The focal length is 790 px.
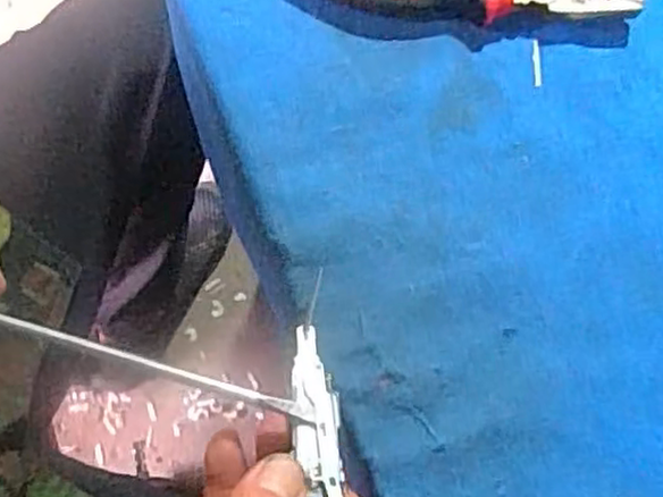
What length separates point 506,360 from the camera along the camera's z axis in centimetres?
33.7

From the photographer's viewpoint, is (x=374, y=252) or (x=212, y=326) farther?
(x=212, y=326)

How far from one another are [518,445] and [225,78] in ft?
0.667

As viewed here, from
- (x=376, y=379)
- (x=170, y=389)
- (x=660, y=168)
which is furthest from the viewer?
(x=170, y=389)

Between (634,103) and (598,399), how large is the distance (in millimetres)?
136

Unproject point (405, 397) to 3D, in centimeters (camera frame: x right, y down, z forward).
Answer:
(3.0, 6.1, 32.9)

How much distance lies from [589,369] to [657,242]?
6.6cm

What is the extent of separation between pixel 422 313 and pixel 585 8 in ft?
0.523

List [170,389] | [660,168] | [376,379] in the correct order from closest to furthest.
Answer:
[376,379]
[660,168]
[170,389]

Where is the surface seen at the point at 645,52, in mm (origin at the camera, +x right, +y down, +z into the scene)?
(146, -92, 377)

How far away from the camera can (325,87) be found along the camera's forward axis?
1.173 ft

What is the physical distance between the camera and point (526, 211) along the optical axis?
0.354m

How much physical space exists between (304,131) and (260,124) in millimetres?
20

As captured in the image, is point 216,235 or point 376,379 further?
point 216,235

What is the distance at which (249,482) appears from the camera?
0.964 feet

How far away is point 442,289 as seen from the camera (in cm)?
34.3

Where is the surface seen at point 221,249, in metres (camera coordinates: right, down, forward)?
(-0.133, 0.000, 0.947)

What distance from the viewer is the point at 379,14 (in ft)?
1.204

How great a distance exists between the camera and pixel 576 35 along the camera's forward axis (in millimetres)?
374

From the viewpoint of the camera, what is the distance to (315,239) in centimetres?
34.2

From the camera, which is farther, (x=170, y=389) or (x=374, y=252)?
(x=170, y=389)

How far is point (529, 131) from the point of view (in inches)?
14.30

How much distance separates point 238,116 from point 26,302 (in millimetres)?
231
